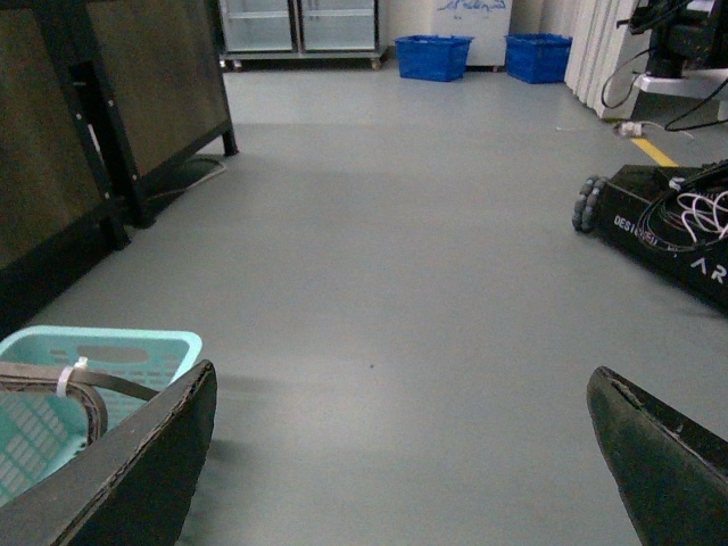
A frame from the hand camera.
> Compare the depth of pixel x=581, y=233 and pixel x=170, y=464. Which is farther? Answer in a sentence.
For pixel x=581, y=233 versus pixel x=170, y=464, the deeper object is pixel x=581, y=233.
> Pixel x=647, y=494 closer than 4.2 centimetres to the lens? Return a boolean.
false
> Pixel x=183, y=413 further away than pixel x=309, y=468? Return a boolean.
false
> How far into the scene is pixel x=606, y=440, counting from the camera, in centimetres? A rough figure will do. Answer in a sentence.
Pixel x=606, y=440 appears at a camera distance of 9 centimetres.
> How far are pixel x=606, y=440 and pixel x=183, y=413 from each other, in centimetres? A rough figure will do. Answer in a sentence.
The actual distance between pixel x=606, y=440 and pixel x=183, y=413 is close to 8 centimetres.
